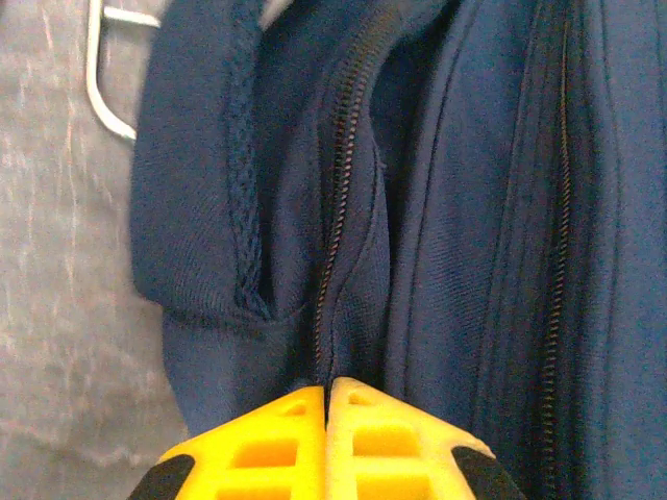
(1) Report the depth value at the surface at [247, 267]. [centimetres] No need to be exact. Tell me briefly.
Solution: Around 10 cm.
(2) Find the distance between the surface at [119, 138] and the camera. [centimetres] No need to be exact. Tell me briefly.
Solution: The depth is 13 cm.
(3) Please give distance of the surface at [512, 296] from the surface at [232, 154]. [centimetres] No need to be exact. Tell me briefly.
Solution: 9 cm or so.
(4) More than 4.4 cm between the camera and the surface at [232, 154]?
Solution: Yes.
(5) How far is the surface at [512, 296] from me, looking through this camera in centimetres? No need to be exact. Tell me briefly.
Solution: Roughly 12 cm.
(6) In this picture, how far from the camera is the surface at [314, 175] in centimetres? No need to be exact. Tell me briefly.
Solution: The surface at [314, 175] sits about 11 cm away.
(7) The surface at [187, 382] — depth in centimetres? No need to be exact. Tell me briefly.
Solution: The camera is 11 cm from the surface at [187, 382].
